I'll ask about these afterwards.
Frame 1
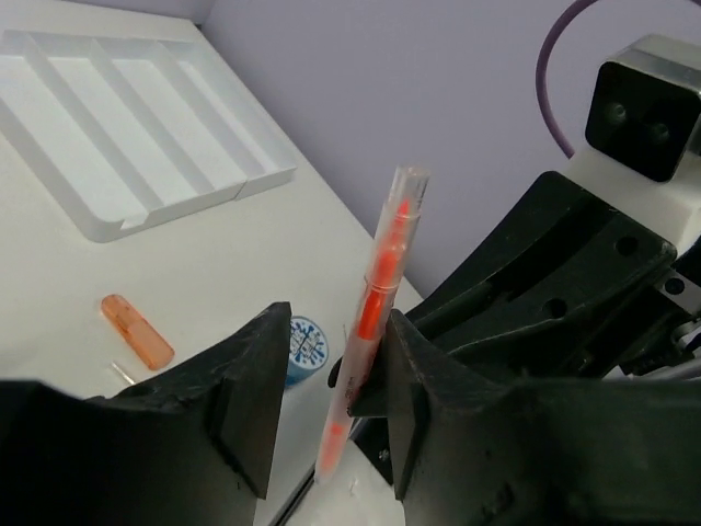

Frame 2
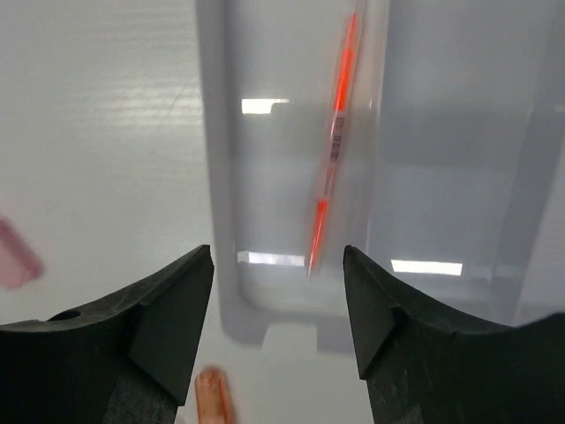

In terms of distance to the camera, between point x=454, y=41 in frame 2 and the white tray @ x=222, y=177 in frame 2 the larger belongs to the white tray @ x=222, y=177 in frame 2.
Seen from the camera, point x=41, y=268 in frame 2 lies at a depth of 0.248 meters.
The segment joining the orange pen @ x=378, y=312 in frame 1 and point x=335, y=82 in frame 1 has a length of 0.713 meters.
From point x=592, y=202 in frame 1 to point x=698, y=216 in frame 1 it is 0.037 meters.
